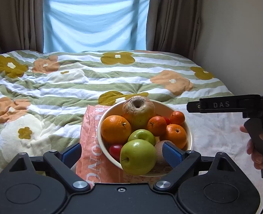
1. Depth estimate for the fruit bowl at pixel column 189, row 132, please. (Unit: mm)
286
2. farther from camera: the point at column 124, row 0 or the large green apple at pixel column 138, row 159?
point at column 124, row 0
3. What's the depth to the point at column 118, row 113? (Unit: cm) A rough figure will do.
33
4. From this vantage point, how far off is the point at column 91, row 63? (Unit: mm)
951
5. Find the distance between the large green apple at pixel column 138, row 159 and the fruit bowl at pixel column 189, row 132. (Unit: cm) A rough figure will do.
16
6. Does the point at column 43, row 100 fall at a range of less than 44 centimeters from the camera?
no
